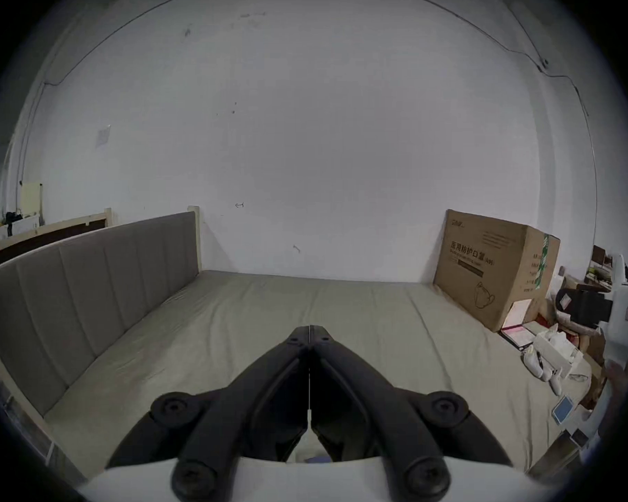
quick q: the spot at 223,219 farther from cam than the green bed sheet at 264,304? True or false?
true

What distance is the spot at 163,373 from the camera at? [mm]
353 mm

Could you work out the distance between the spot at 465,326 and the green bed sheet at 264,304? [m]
0.903 m

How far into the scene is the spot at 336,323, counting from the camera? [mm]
709 mm

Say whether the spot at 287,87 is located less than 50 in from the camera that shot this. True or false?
true

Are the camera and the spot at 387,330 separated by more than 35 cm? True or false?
true

